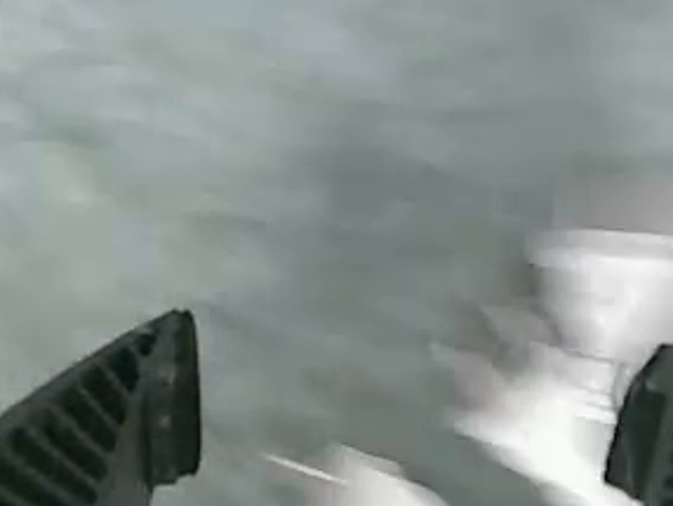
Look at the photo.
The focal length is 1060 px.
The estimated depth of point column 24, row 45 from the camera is 17.8 cm.
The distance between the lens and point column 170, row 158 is 18.7 cm.
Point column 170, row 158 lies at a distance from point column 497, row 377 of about 7.7 cm.
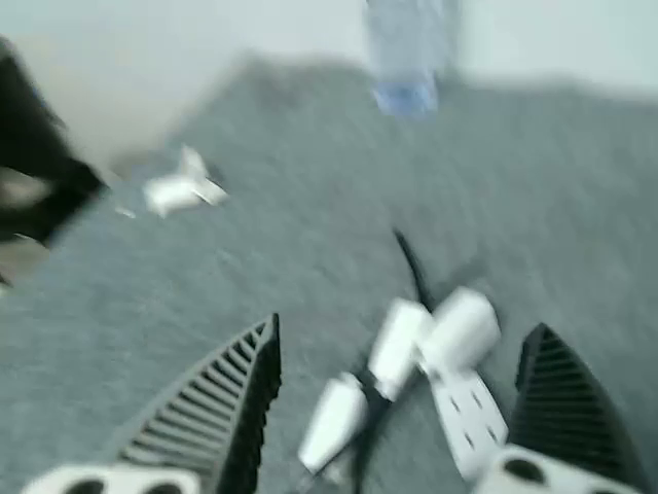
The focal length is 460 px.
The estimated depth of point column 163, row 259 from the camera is 40.3 cm.
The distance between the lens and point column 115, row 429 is 31.3 cm.
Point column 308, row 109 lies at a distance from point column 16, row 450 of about 39.5 cm.
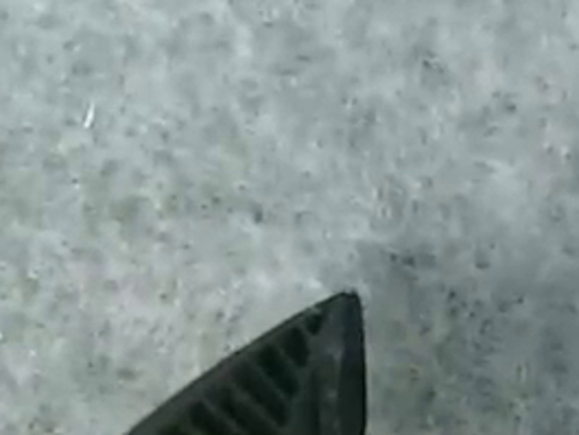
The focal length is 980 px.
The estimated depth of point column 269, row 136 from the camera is 13.2 cm.
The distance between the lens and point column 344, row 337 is 11.8 cm.
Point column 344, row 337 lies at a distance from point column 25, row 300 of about 4.4 cm.
